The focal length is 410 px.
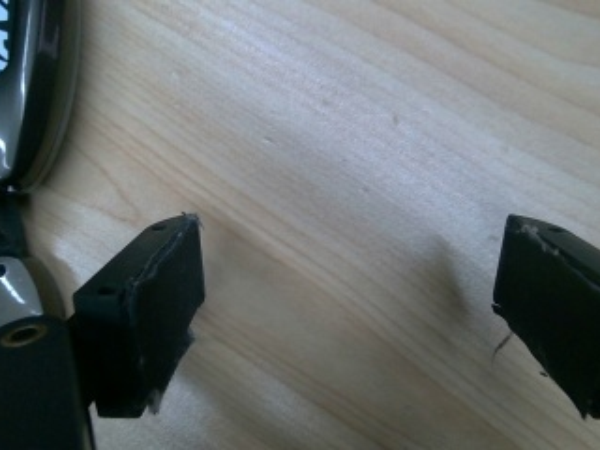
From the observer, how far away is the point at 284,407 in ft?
0.364

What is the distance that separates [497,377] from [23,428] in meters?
0.111

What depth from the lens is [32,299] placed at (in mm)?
97

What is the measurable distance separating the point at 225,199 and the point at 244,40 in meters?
0.047

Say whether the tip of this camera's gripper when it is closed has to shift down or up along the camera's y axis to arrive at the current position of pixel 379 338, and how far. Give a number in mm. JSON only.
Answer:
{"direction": "down", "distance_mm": 25}

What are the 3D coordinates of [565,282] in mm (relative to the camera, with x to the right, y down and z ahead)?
(48, 10, 71)

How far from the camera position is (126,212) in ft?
0.371

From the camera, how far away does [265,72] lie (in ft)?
0.388

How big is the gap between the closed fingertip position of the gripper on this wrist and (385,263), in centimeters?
1.2

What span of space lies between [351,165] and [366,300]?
0.038 m

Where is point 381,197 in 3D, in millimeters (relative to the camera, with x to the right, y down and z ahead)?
(23, -8, 116)

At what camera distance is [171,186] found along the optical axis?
0.375 ft

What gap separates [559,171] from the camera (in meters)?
0.118

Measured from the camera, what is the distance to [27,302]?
9.7 cm

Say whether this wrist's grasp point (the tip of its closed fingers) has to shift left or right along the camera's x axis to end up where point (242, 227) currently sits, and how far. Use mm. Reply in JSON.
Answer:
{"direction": "left", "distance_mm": 29}

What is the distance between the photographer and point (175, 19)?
11.9 centimetres

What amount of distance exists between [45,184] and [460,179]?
116mm

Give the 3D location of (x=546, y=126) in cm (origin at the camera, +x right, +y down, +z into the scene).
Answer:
(7.4, -3.0, 11.9)

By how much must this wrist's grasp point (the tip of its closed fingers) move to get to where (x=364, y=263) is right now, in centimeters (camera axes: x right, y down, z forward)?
(0.5, 0.4, 0.2)

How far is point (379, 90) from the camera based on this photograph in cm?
11.9
